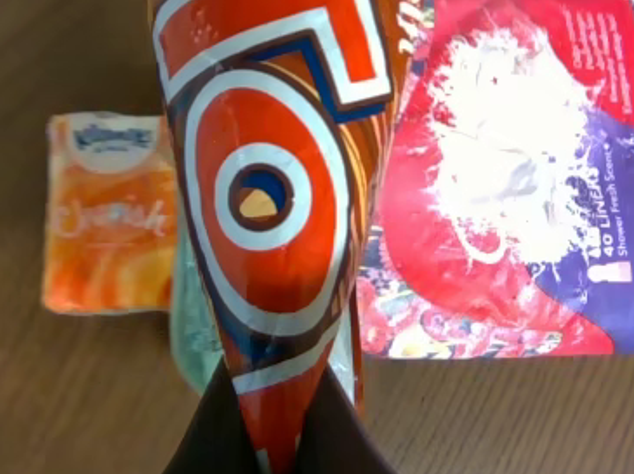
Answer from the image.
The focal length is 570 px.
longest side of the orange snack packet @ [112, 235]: 3 inches.
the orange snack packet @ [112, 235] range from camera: 8 inches.
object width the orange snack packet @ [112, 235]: 2 inches.
